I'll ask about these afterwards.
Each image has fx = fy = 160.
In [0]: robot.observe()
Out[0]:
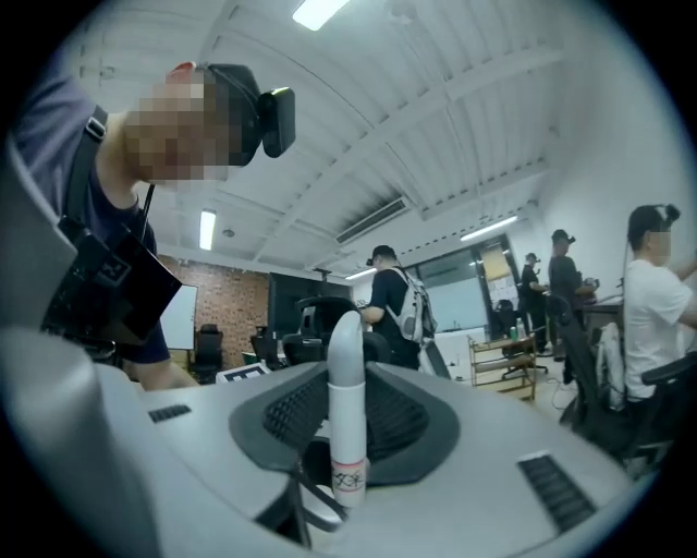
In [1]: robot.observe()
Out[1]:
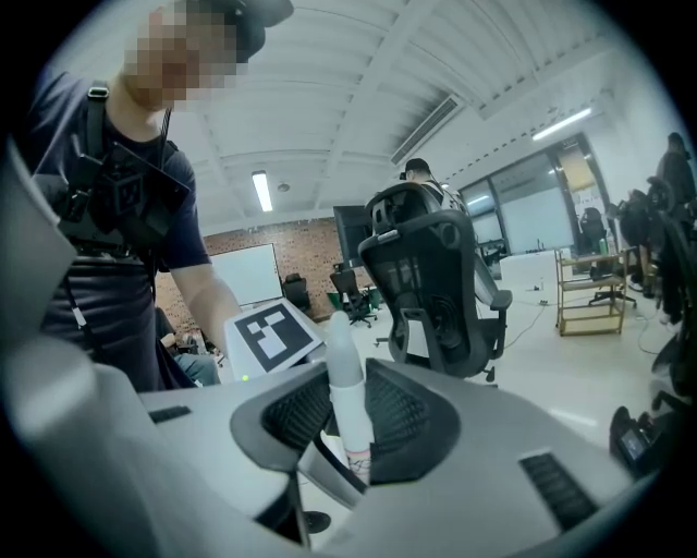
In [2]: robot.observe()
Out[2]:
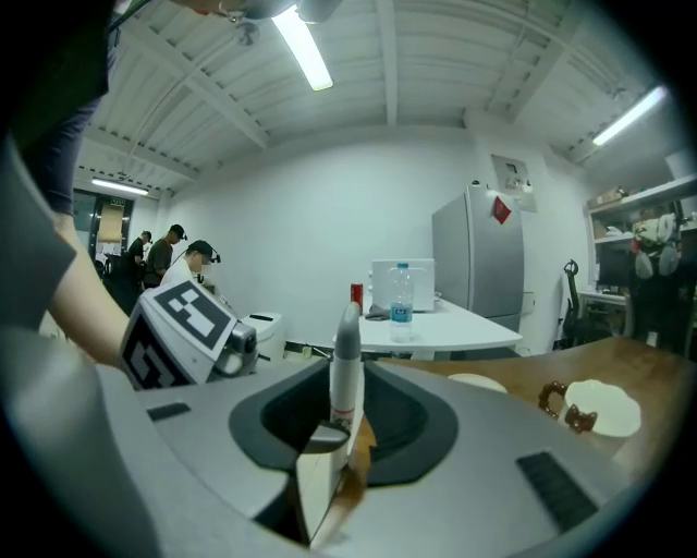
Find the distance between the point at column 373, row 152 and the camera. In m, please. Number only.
1.59

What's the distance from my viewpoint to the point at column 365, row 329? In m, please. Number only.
0.56

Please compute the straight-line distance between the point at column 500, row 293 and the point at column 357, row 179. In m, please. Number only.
1.67

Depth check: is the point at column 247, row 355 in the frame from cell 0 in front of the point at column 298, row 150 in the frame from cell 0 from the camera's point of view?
no

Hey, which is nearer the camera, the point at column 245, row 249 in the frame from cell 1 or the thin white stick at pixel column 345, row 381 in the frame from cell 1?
thin white stick at pixel column 345, row 381 in the frame from cell 1

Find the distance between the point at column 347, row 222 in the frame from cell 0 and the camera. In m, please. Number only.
2.98

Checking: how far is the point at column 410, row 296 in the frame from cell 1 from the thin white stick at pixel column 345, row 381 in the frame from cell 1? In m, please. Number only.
0.67

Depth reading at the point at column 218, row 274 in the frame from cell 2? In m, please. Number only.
2.07

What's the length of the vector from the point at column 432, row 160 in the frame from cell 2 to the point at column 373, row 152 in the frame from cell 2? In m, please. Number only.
0.67

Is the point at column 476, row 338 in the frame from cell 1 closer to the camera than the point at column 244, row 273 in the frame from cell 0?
yes

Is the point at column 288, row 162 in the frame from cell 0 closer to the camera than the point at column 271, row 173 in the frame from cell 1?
yes

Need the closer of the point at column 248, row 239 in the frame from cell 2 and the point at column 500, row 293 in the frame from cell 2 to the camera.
point at column 500, row 293 in the frame from cell 2

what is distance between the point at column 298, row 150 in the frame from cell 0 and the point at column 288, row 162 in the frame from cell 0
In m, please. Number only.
0.21

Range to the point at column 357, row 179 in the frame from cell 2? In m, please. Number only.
1.62

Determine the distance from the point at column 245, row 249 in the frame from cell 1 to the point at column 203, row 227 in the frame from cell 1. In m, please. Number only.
1.85

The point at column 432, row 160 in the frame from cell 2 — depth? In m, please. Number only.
1.46

